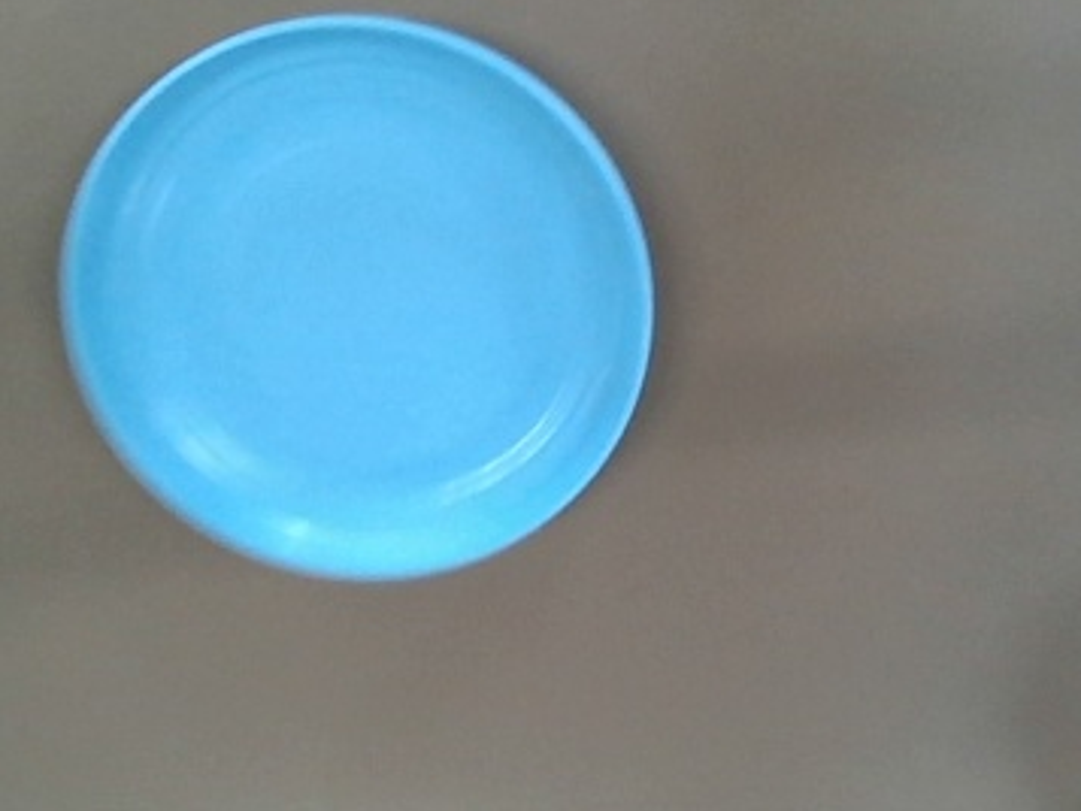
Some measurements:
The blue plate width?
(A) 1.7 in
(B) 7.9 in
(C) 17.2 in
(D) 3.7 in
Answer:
(B) 7.9 in
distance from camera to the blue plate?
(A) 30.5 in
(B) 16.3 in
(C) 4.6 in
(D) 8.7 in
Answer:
(B) 16.3 in
